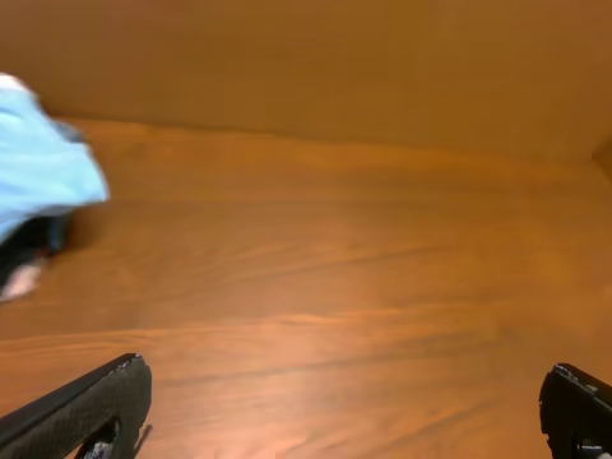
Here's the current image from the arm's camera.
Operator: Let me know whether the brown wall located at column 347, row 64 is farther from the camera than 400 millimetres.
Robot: Yes.
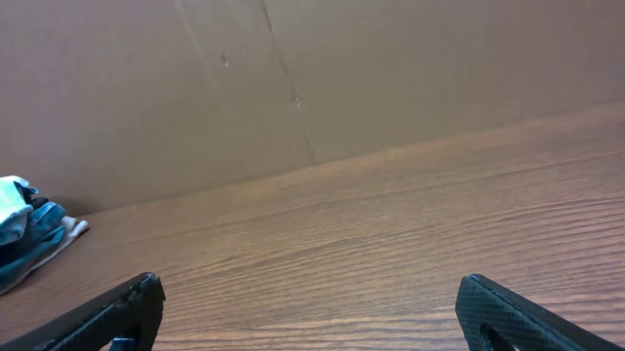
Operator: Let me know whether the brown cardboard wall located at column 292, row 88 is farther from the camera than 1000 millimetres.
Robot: No.
